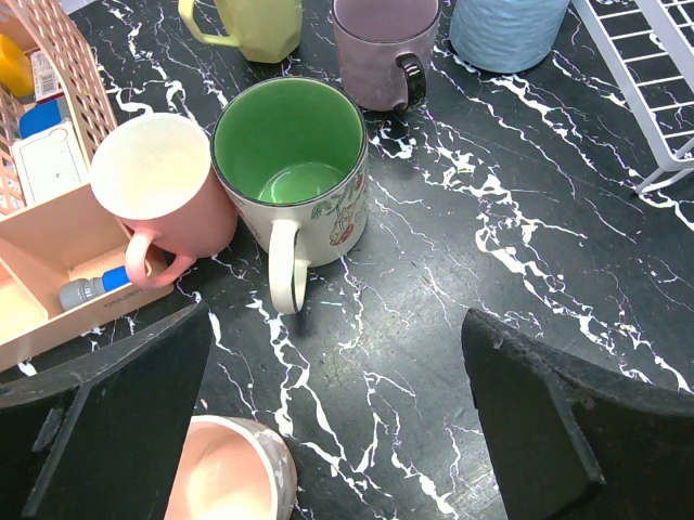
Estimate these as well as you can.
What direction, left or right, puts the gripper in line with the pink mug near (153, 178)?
left
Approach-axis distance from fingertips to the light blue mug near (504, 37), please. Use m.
roughly 0.317 meters
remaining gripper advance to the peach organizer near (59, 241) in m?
roughly 0.142 meters
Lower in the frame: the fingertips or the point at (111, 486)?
the point at (111, 486)
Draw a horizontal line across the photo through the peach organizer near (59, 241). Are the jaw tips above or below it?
below
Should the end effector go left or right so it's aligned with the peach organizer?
left
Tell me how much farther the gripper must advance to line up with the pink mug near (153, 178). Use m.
roughly 0.149 meters
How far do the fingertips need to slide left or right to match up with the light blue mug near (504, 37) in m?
0.148 meters to the right
